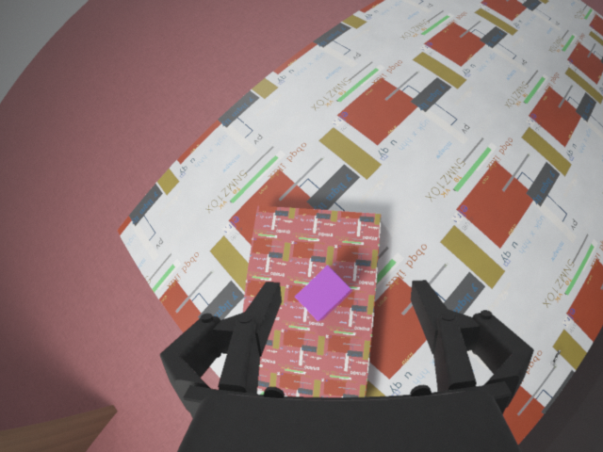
* **left or right from the gripper to the book @ (295, 333):** left
* **the block @ (323, 294) offset left or right of the jaws:** 24 mm left
* **move to the bolt @ (554, 360) in tool frame:** 298 mm right, 209 mm down and 156 mm forward
* **claw tip to pixel (218, 178) distance:** 393 mm
* **jaw tips to the block @ (323, 294) forward along the gripper's pointing direction:** 180 mm
* **end-effector offset to pixel (471, 311):** 169 mm right, 143 mm down and 212 mm forward
